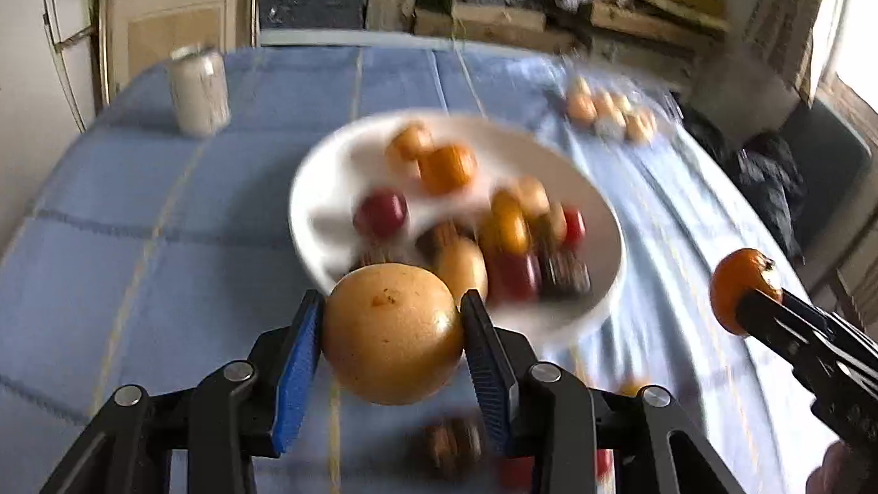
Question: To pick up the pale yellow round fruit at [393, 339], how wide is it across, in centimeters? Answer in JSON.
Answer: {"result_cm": 4.1}

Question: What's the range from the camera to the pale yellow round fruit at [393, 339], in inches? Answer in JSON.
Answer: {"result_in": 3.8}

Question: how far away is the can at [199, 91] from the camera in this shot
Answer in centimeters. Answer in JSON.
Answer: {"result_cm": 34.5}

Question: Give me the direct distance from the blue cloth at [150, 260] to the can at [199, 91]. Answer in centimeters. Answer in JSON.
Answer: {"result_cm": 18.4}

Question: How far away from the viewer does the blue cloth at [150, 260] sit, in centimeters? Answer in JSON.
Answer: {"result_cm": 25.2}

